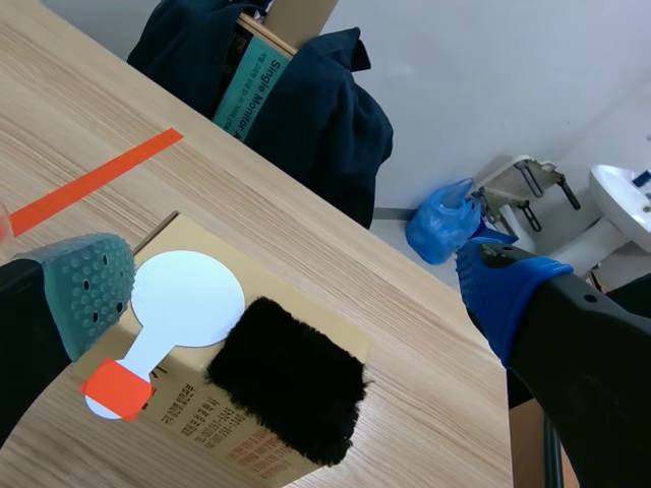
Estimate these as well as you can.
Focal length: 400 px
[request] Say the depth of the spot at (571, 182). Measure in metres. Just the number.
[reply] 2.174
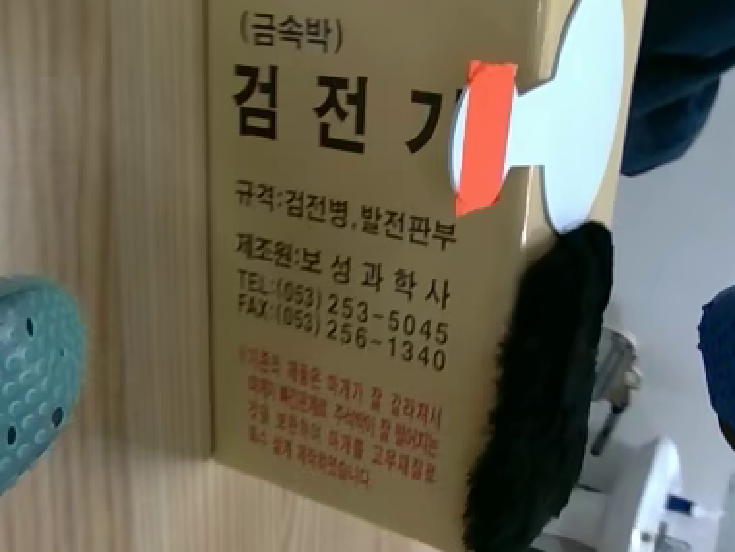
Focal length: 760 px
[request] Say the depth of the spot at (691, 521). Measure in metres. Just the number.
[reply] 2.289
